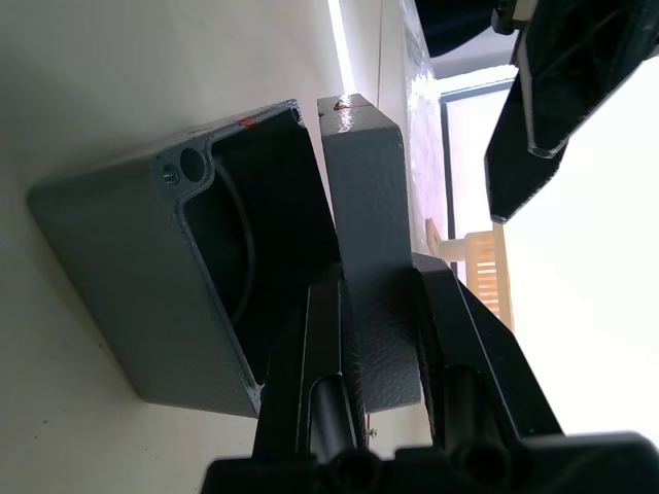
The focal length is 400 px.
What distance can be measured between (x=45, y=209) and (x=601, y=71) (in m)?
0.129

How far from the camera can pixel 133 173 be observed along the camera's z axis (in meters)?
0.081

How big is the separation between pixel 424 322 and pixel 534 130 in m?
0.060

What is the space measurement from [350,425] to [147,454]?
78 mm

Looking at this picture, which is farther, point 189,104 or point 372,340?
point 189,104

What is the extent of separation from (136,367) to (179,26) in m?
0.112

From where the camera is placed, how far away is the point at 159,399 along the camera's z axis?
10.8 centimetres

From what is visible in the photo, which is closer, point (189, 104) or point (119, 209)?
point (119, 209)

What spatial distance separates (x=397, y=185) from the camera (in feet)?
0.264

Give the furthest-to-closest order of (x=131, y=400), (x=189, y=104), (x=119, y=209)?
(x=189, y=104), (x=131, y=400), (x=119, y=209)

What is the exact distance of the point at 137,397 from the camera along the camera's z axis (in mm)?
112

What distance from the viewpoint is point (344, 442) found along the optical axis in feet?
0.216

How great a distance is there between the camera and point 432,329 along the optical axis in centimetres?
6.8

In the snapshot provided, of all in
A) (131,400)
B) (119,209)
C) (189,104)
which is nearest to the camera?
(119,209)

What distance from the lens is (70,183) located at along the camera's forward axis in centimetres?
8.7

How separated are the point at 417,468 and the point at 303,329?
0.031 meters

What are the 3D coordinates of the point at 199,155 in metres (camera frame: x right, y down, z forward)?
(-0.028, -0.019, 0.085)

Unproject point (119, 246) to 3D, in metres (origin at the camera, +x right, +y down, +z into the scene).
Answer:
(-0.047, 0.000, 0.090)

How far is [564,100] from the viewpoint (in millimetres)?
94

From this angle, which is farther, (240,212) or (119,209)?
(240,212)

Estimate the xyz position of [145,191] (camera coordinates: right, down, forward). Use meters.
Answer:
(-0.038, -0.011, 0.082)

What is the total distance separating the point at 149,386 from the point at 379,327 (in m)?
0.064

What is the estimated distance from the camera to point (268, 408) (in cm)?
6.2
